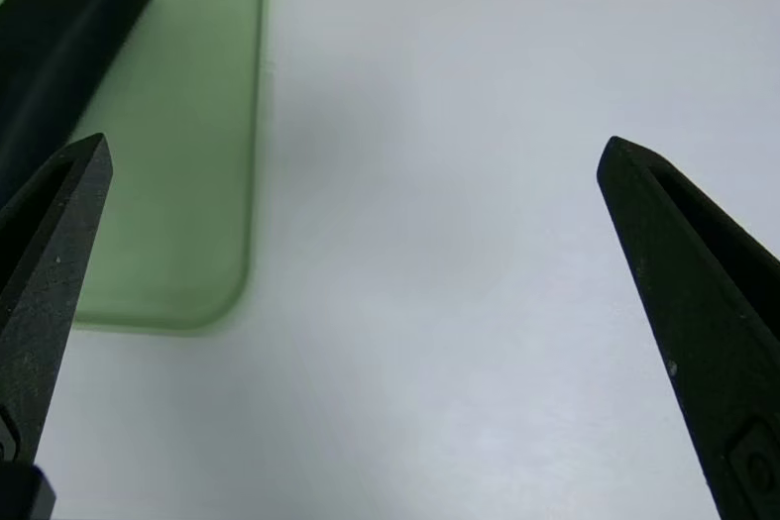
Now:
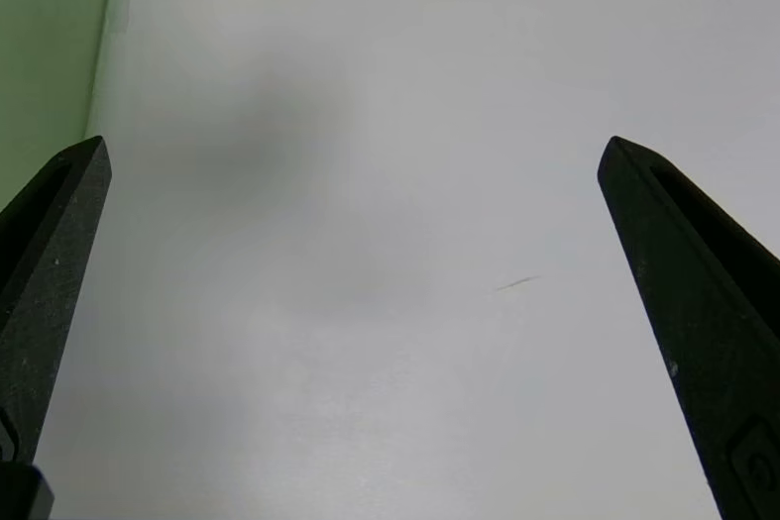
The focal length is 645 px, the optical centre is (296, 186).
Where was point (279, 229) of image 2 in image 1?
[428, 279]
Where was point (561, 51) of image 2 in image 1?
[690, 80]
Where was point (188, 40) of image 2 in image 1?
[329, 117]
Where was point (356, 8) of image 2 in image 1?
[479, 68]
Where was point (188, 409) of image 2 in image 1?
[362, 445]
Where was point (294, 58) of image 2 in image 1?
[426, 122]
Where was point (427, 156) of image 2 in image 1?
[562, 200]
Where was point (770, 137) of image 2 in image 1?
out of view
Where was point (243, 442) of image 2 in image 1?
[414, 473]
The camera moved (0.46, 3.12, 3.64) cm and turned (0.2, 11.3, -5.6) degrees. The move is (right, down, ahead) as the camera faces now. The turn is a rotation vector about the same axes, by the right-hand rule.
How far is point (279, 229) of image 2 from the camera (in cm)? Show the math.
In image 1: (428, 279)
Lens distortion: small
With the camera's turn undone = (428, 279) rotated by (-0.2, -11.3, 5.6) degrees = (290, 286)
Parallax in y = 286 − 229 = 57 px
Pixels from centre = 286 − 186 = 100 px
Depth = (focal length × move down − pixels from centre × move ahead) ÷ parallax = (645 × 3.12 − 100 × 3.64) ÷ 57 = (2012.4 − 364) ÷ 57 = 1648.4 ÷ 57 = 28.9 cm
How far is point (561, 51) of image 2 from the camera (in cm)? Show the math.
In image 1: (690, 80)
Lens distortion: small
With the camera's turn undone = (690, 80) rotated by (-0.2, -11.3, 5.6) degrees = (540, 121)
Parallax in y = 121 − 51 = 70 px
Pixels from centre = 121 − 186 = -65 px
Depth = (focal length × move down − pixels from centre × move ahead) ÷ parallax = (645 × 3.12 − (-65) × 3.64) ÷ 70 = (2012.4 − (-236.6)) ÷ 70 = 2249 ÷ 70 = 32.1 cm
